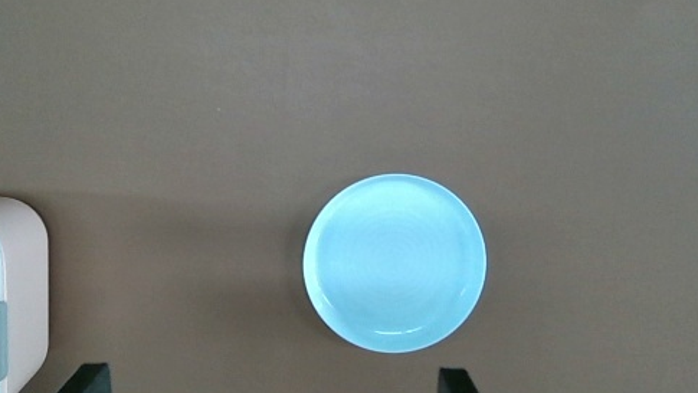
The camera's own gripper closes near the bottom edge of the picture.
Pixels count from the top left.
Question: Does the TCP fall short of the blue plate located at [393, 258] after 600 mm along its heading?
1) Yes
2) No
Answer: 2

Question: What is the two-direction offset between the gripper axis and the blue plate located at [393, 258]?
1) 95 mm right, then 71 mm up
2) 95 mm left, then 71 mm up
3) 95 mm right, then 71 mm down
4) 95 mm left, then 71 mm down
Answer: 3

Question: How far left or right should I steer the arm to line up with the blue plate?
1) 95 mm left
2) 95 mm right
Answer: 2

